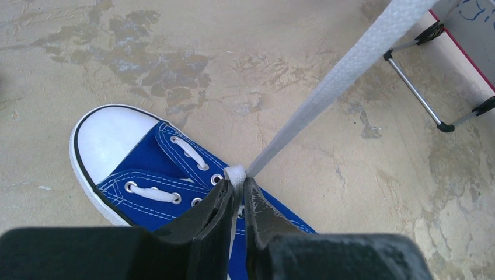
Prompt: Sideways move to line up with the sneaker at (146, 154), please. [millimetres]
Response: It comes to 74 millimetres to the left.

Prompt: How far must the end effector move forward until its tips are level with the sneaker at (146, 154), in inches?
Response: Something like 1.7 inches.

